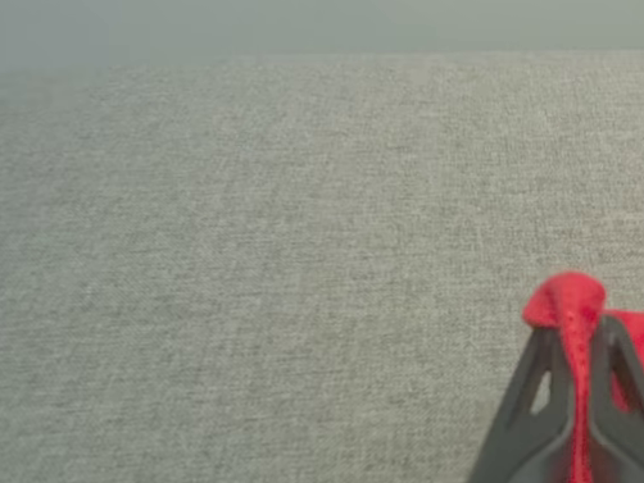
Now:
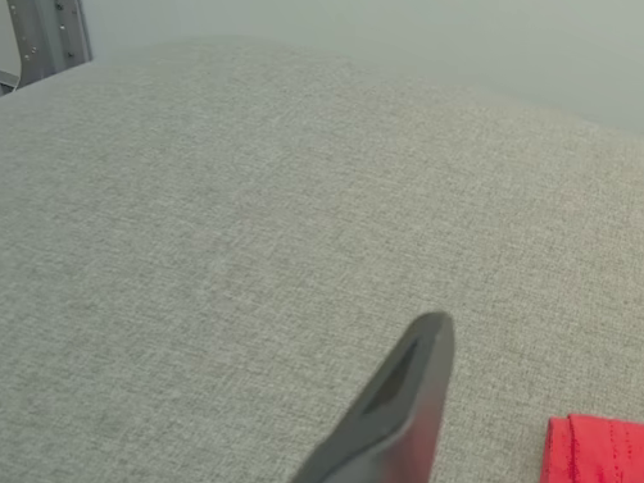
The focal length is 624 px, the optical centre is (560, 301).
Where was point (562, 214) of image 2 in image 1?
[417, 341]
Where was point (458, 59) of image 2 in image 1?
out of view
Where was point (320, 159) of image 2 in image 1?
out of view
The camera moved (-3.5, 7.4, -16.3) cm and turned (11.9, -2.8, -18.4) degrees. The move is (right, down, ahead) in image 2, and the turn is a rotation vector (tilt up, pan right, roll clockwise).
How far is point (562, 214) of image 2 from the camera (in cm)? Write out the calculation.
Same point in image 1: (417, 341)
Lens distortion: small
Corrected for the turn = (417, 341) rotated by (-11.9, 2.8, 18.4) degrees = (419, 427)
Parallax in y = 427 - 214 = 213 px
Pixels from centre = 427 - 301 = 126 px
Depth = (focal length * move down - pixels from centre * move ahead) / parallax = (624 * 7.4 - 126 * (-16.3)) / 213 = (4617.6 - (-2053.8)) / 213 = 6671.4 / 213 = 31.3 cm
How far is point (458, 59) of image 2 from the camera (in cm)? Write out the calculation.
Same point in image 1: out of view, so can't triangulate
Estimated depth ≈ 72.5 cm
